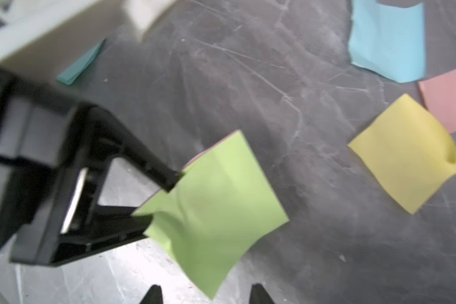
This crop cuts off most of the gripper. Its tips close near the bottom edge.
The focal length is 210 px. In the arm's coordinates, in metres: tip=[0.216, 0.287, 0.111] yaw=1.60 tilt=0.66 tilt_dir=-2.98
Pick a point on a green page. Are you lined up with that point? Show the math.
Green page: pixel (220, 209)
Where the gripper would land if lowered vertically: (210, 258)
Gap right in the image ≈ 0.010 m
Gap up in the image ≈ 0.039 m
Image right, in the arm's axes = (cos(yaw), sin(yaw)) = (cos(1.60), sin(1.60)) = (-0.029, 1.000)
Image up, in the arm's axes = (-sin(yaw), cos(yaw)) = (-1.000, -0.029)
Move = gap right × image right + gap up × image up = 0.010 × (-0.029, 1.000) + 0.039 × (-1.000, -0.029) = (-0.039, 0.009) m
Target = tip + move = (0.216, 0.287) + (-0.039, 0.009) = (0.177, 0.296) m
Length of the move = √((-0.039)² + 0.009²) = 0.040 m
Lined up (within 0.02 m)? 0.040 ≥ 0.02, so no
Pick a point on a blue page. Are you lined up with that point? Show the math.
Blue page: pixel (386, 44)
Where the gripper would land if lowered vertically: (210, 258)
Gap right in the image ≈ 0.172 m
Gap up in the image ≈ 0.189 m
Image right, in the arm's axes = (cos(yaw), sin(yaw)) = (cos(1.60), sin(1.60)) = (-0.029, 1.000)
Image up, in the arm's axes = (-sin(yaw), cos(yaw)) = (-1.000, -0.029)
Move = gap right × image right + gap up × image up = 0.172 × (-0.029, 1.000) + 0.189 × (-1.000, -0.029) = (-0.194, 0.167) m
Target = tip + move = (0.216, 0.287) + (-0.194, 0.167) = (0.022, 0.454) m
Length of the move = √((-0.194)² + 0.167²) = 0.256 m
Lined up (within 0.02 m)? 0.256 ≥ 0.02, so no
